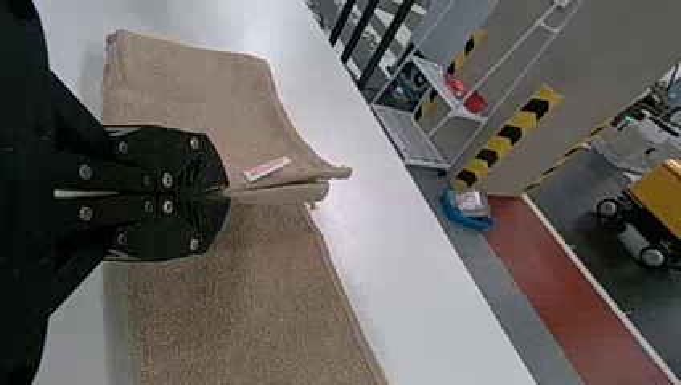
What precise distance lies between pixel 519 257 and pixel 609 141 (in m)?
4.571

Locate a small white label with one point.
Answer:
(265, 169)

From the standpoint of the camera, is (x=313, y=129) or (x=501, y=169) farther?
(x=501, y=169)

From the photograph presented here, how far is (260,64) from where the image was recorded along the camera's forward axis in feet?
1.472

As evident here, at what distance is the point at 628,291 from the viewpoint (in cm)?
252.3

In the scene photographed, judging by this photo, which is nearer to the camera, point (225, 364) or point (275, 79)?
point (225, 364)

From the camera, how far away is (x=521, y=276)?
6.605 ft

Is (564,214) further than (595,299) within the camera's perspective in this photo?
Yes

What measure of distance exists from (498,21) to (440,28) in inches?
17.42

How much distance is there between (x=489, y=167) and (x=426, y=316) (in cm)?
201.7

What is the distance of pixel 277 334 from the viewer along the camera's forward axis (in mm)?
253

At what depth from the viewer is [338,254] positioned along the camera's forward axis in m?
0.342

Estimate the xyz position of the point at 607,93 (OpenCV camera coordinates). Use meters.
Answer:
(1.520, -0.564, 2.002)

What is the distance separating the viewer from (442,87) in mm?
1997

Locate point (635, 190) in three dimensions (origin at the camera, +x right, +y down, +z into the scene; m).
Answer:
(2.640, -0.009, 3.148)

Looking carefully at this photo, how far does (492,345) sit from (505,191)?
2444 mm

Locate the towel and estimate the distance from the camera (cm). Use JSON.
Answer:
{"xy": [265, 281], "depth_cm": 27.7}

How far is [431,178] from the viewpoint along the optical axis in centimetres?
225.7

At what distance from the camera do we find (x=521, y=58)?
196.0 centimetres
